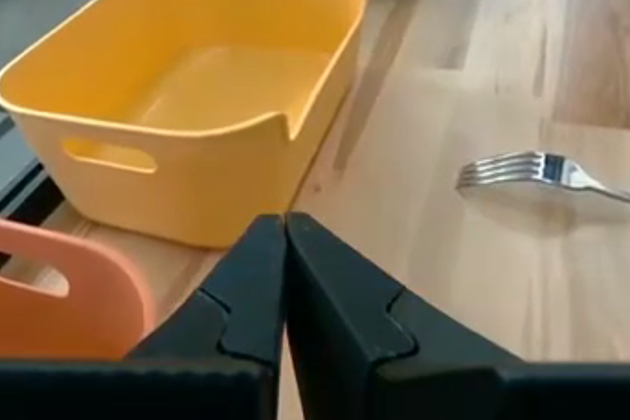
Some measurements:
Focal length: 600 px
| depth to the yellow bin at (195, 79) | 15.6 inches |
| the yellow bin at (195, 79) lateral displacement | 1.4 inches to the left |
